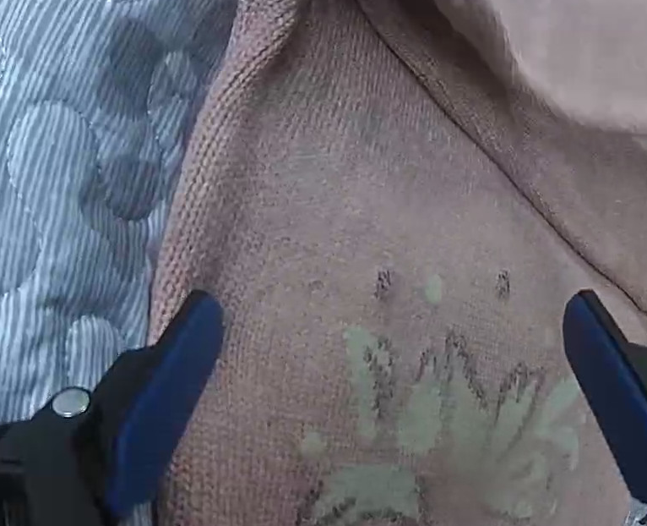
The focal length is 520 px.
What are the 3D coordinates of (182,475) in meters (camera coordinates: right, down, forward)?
(-0.031, 0.047, 0.103)

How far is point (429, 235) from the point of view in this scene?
0.599ft

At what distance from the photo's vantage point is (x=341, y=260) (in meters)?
0.145

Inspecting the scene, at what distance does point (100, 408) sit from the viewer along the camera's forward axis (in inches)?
3.11

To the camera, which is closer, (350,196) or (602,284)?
(350,196)

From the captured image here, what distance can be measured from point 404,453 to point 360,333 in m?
0.053

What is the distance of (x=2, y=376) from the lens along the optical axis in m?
0.080

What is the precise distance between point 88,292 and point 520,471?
8.59 inches

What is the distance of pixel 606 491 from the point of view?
32.7cm

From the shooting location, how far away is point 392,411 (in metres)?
0.165

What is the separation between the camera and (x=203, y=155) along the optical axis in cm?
11.0

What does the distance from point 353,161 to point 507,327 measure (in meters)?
0.121

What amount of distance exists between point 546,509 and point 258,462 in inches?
8.63

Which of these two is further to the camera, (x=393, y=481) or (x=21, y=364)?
(x=393, y=481)

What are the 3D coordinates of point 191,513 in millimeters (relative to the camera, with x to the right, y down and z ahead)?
(-30, 57, 104)

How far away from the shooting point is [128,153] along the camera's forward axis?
100 mm

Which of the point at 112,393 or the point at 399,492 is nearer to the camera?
the point at 112,393

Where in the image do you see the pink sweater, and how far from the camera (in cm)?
(415, 288), 17.6 cm
